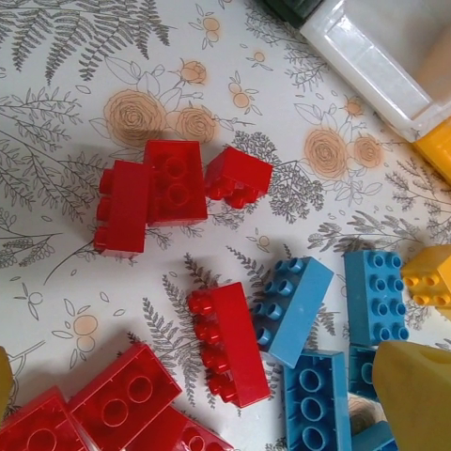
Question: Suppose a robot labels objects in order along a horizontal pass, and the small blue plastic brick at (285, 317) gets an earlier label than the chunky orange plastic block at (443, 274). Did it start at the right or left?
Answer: Left

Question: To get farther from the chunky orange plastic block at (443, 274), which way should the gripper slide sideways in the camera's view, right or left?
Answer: Left

